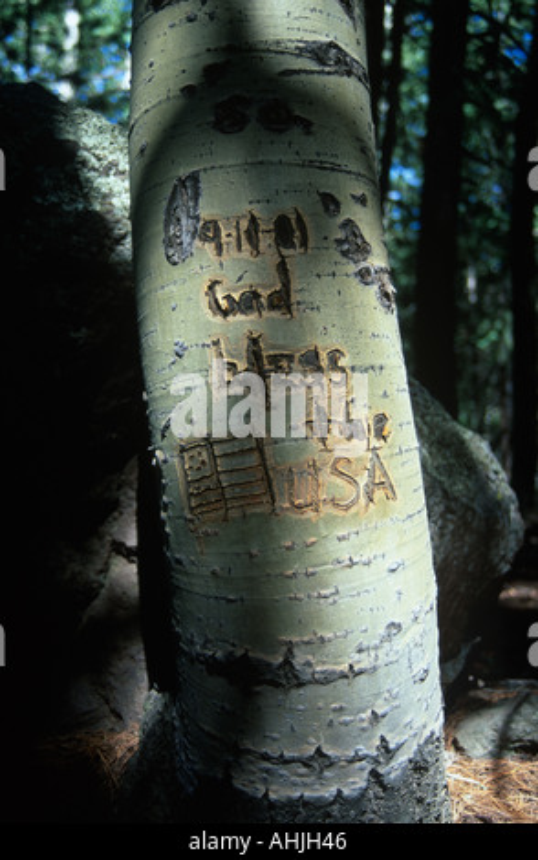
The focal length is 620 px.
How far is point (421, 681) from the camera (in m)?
0.74
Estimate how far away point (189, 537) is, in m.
0.73
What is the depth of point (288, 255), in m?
0.70
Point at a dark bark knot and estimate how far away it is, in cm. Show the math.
Location: (182, 218)
Opposite edges: (174, 264), (189, 174)
Size in the image = sqrt((189 - 174)^2 + (264 - 174)^2) = 91 px
Real size: about 10.5 cm
Depth = focal length * real size / size in the image = 620 * 10.5 / 91 = 71.5 cm
